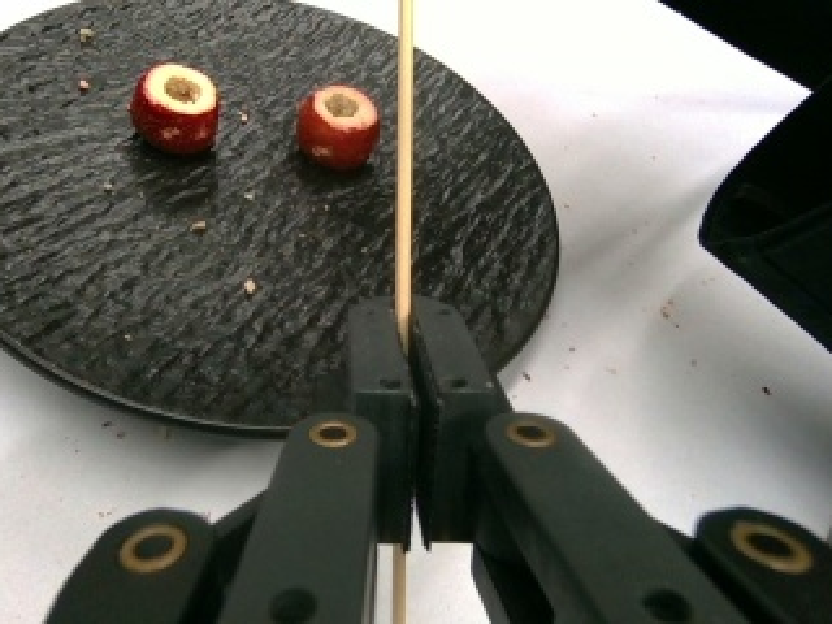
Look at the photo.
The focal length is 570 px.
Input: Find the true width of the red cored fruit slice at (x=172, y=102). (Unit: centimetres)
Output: 2.8cm.
